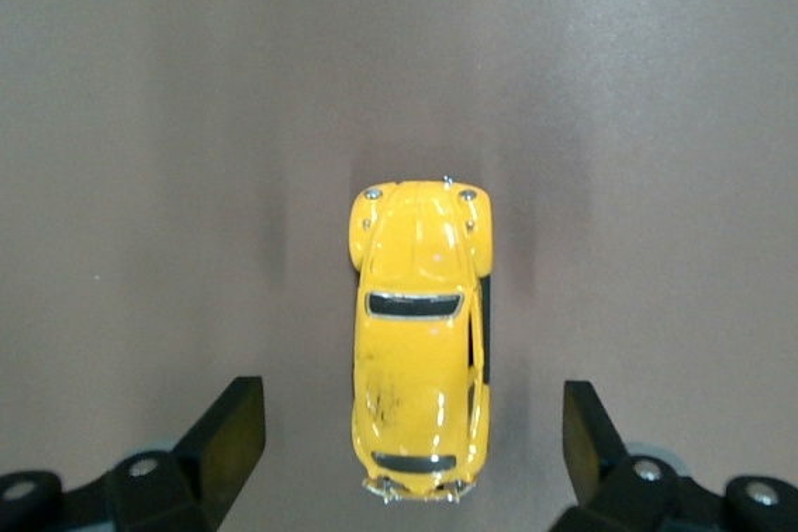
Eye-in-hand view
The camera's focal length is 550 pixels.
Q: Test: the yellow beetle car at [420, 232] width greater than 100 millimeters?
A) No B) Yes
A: A
